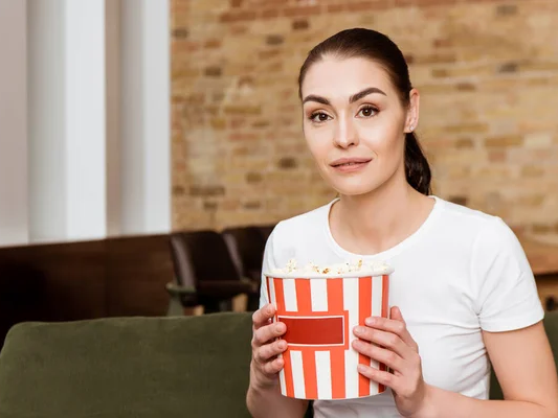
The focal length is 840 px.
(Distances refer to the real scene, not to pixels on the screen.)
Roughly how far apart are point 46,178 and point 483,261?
2.67 m

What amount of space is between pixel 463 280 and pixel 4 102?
225 centimetres

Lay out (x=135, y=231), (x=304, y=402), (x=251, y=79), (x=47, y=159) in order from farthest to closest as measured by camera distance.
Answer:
(x=251, y=79) > (x=135, y=231) > (x=47, y=159) > (x=304, y=402)

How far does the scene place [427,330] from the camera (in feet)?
4.24

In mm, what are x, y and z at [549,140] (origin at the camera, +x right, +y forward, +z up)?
(1771, 5483, 450)

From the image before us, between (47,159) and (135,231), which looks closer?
(47,159)

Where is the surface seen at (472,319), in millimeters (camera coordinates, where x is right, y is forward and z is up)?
(297, 1283, -169)

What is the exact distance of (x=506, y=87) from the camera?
5542 mm

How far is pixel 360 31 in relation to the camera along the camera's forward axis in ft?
4.38

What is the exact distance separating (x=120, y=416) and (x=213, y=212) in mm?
4785

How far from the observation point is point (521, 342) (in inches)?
48.3

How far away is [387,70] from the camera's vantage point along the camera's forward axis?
1296mm

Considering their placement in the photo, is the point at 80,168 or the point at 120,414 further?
the point at 80,168

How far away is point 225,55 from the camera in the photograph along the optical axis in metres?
6.15

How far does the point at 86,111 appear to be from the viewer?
373cm

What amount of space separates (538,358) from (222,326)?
0.59 metres

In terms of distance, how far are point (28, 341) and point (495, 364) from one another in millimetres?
832

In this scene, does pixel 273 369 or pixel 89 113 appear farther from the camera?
pixel 89 113

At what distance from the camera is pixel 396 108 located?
1.30 meters

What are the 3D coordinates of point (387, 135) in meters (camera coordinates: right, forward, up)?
(0.16, 1.26, 0.11)

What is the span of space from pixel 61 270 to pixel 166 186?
4.92 ft

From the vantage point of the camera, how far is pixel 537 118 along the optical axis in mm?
5491

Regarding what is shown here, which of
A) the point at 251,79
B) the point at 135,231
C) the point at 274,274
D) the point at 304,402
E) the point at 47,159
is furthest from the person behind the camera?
the point at 251,79
